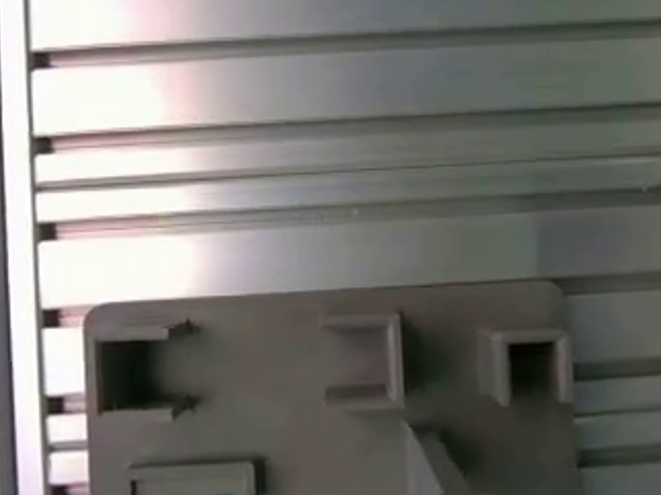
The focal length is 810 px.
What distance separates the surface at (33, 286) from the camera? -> Approx. 37.8 centimeters.
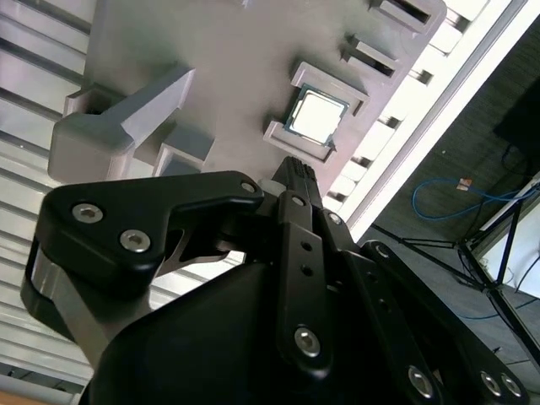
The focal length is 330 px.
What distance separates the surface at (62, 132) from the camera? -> Approx. 12.8 centimeters.
